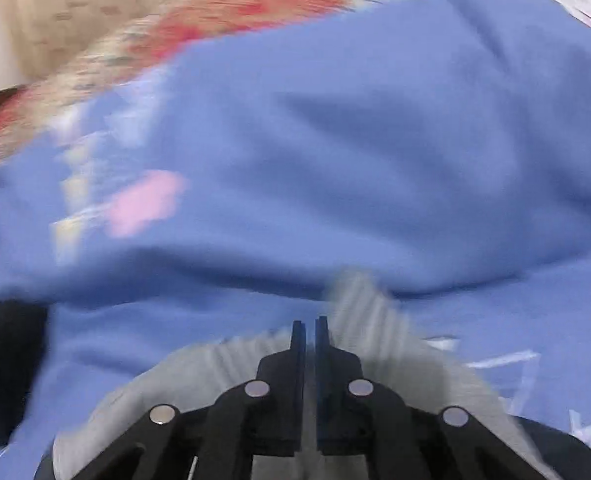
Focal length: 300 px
Which of the two, point (164, 66) or point (427, 44), is further from the camera? Use a full sentence.
Between point (164, 66) and point (427, 44), the one lying at greater depth is point (164, 66).
What is the depth value of point (267, 177)? Answer in centimeters. Use a full sentence.
The camera sees point (267, 177) at a depth of 19.8 cm.
Between point (73, 360) and point (228, 274), how far is it? Answer in centimeters. Use a full sentence.
The direct distance between point (228, 274) and point (73, 360) works out to 19.5 cm.
Does the camera see point (126, 139) from a shorter distance than point (228, 274)? Answer yes or no.
no
Is the gap between the camera and point (73, 360) smaller than 40 cm? Answer yes or no.
yes
